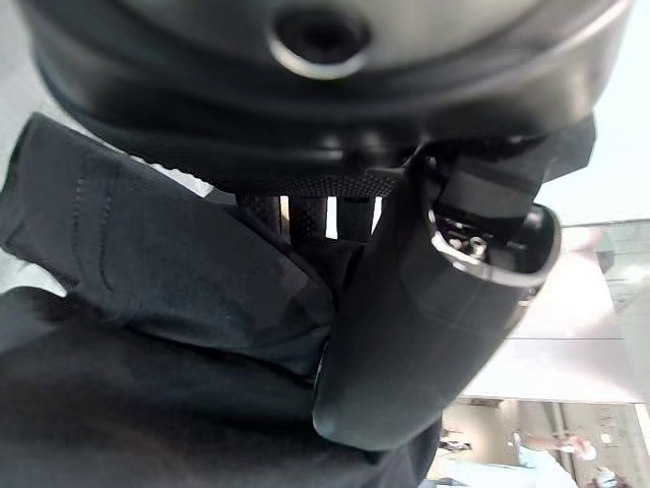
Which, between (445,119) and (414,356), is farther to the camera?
(414,356)

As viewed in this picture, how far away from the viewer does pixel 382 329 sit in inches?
3.21

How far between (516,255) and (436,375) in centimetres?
3.7

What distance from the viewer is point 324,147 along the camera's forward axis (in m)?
0.066

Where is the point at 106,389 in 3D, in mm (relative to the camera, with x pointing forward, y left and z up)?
(105, 80, -46)

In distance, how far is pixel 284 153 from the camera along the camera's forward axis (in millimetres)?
67

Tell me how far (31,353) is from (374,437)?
12.3cm

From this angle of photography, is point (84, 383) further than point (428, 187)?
Yes

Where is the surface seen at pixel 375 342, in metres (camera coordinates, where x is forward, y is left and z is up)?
(0.084, -0.010, -0.024)

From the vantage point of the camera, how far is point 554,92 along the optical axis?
0.054 meters

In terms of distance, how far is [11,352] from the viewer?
0.353 feet

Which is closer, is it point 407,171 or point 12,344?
point 407,171

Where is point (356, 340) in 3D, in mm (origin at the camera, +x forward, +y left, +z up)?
(89, -5, -24)

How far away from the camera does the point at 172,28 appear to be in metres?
0.046

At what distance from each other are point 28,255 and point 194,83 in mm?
97

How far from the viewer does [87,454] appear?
9.8 centimetres

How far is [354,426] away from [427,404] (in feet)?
0.080

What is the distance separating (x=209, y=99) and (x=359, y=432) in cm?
9.9

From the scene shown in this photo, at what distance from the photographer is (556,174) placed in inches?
2.91

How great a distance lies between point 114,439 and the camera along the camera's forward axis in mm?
100

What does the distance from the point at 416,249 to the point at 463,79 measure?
3.3 centimetres
